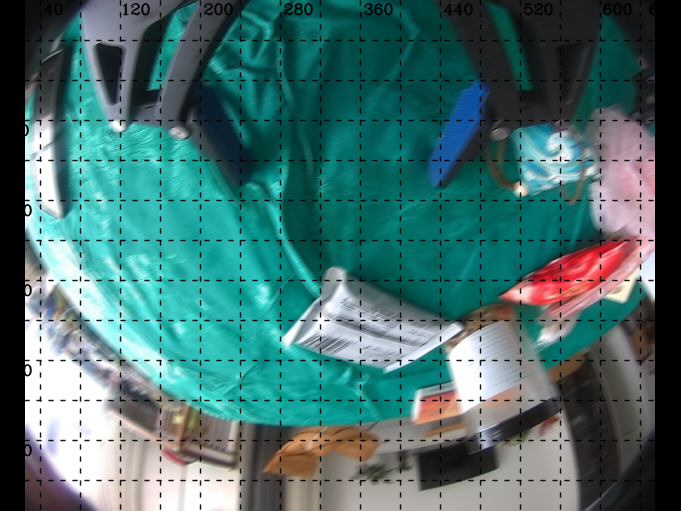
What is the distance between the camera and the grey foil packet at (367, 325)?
roughly 15.7 cm
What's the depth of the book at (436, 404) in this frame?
roughly 28.6 cm
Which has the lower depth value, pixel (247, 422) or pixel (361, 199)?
pixel (361, 199)
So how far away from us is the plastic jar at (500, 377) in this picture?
roughly 13.4 cm
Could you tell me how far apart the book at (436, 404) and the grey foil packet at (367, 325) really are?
roughly 24.8 cm
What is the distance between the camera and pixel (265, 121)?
roughly 9.7 cm
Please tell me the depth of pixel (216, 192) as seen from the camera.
roughly 11.8 cm
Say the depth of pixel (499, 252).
roughly 14.7 cm
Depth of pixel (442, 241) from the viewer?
roughly 14.1 cm
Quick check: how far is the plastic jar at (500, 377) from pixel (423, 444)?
roughly 259.0 cm
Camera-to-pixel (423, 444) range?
roughly 178.7 cm
